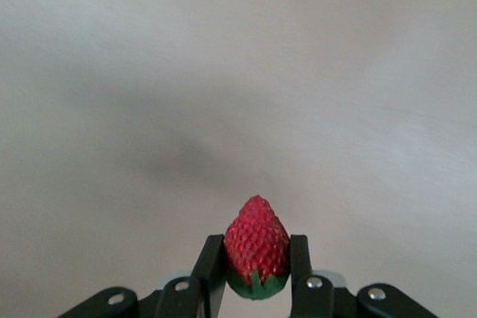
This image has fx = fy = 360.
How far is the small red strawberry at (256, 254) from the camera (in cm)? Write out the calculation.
True size ≈ 4.0 cm
Opposite edges: (256, 196), (256, 298)
Apparent size = 298 − 196 = 102 px
Distance = focal length × true size / apparent size = 360 × 4.0 / 102 = 14.1 cm
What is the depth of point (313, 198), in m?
0.294
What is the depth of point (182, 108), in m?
0.296
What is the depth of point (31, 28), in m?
0.299
